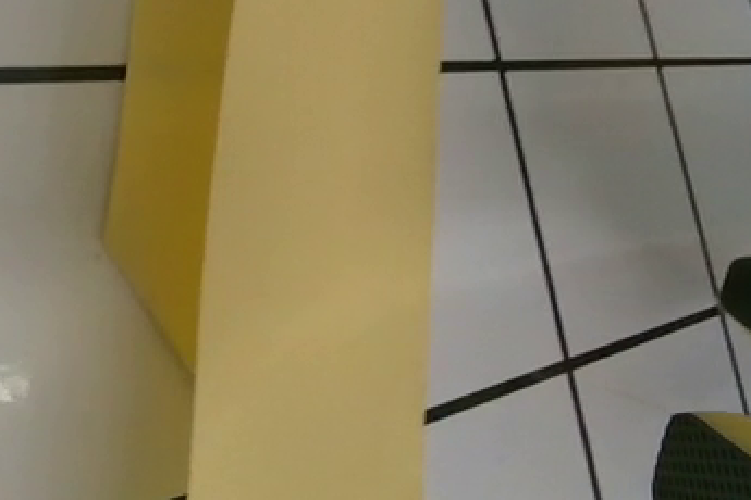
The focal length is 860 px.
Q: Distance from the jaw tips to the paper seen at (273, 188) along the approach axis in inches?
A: 3.5in.
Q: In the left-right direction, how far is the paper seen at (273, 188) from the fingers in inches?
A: About 0.1in right.
